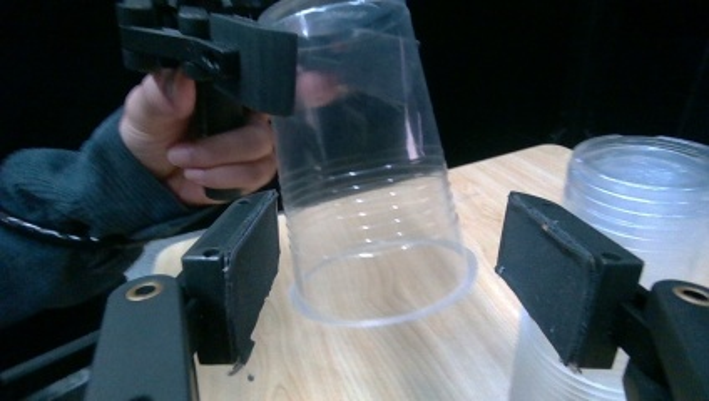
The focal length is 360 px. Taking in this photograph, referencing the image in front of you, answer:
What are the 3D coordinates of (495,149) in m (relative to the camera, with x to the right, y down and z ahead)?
(0.517, -0.184, 1.324)

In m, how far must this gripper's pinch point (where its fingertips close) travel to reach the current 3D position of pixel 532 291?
0.052

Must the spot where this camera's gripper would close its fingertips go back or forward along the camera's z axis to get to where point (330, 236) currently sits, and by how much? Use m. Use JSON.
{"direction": "back", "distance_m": 0.022}

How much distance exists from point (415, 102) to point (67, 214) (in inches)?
9.25

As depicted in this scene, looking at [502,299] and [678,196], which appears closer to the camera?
[678,196]

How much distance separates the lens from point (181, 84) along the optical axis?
0.146m

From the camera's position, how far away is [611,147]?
0.487 ft

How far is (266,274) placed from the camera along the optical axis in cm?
11.2

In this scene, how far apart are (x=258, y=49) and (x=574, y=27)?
1445 millimetres

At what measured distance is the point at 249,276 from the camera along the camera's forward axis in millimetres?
103

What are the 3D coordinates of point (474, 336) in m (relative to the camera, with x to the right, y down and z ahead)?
(0.097, 0.110, 0.292)

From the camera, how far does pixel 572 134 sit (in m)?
1.346

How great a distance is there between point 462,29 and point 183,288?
46.06 inches

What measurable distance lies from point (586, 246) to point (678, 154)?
0.262 ft

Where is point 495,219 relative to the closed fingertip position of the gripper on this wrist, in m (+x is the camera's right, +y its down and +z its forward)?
(0.157, 0.017, 0.311)

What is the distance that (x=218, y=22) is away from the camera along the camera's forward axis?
8.9 centimetres

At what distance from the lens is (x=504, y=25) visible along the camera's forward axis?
1.111 meters

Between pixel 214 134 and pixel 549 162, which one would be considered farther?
pixel 549 162

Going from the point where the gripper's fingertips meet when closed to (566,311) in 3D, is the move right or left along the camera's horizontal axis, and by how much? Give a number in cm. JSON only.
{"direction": "right", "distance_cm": 4.9}

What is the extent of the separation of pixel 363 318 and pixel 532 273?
6.0 centimetres

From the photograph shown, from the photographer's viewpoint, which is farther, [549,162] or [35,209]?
[549,162]

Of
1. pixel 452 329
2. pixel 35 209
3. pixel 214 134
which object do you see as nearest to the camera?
pixel 214 134

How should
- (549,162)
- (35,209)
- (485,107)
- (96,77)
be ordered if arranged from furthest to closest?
(485,107), (96,77), (549,162), (35,209)

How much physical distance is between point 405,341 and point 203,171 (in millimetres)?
206

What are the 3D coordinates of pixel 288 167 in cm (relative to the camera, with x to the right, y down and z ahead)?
(-1.7, -0.8, 9.2)

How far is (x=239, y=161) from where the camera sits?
197 millimetres

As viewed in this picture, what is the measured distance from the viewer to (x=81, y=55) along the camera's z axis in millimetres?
793
